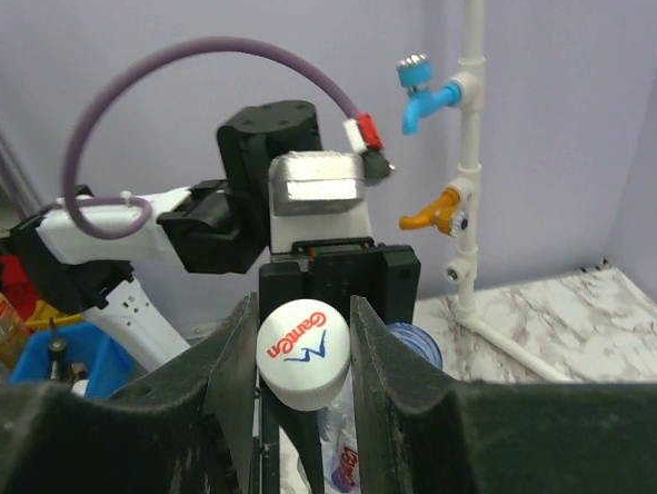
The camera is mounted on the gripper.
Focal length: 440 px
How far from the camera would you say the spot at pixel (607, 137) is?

Around 77.2cm.

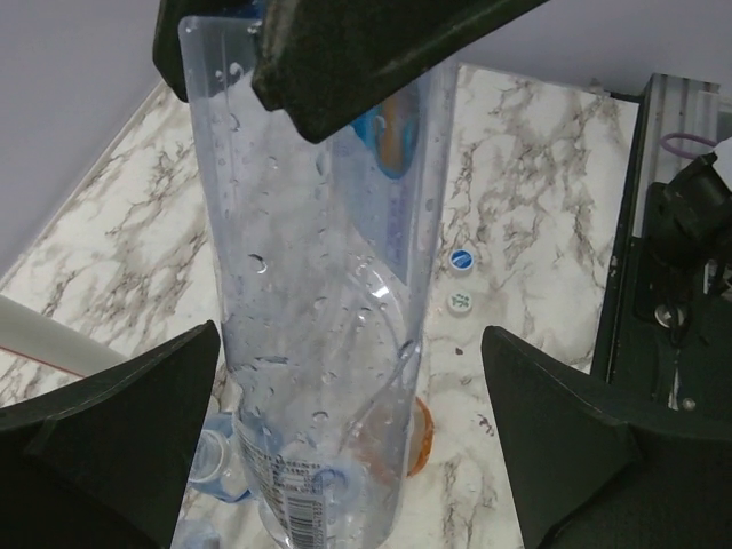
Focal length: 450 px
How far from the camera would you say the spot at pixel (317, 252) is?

Around 9.0cm.

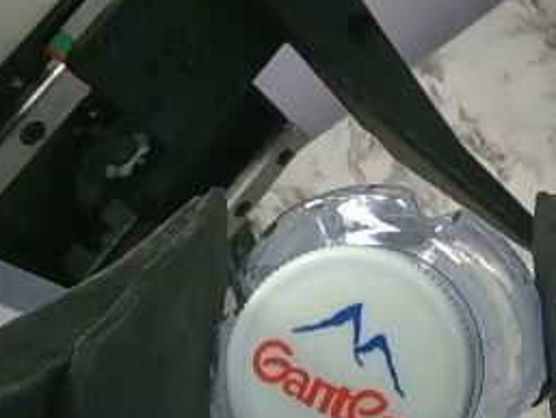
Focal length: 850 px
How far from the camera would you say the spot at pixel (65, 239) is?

Around 22.6cm.

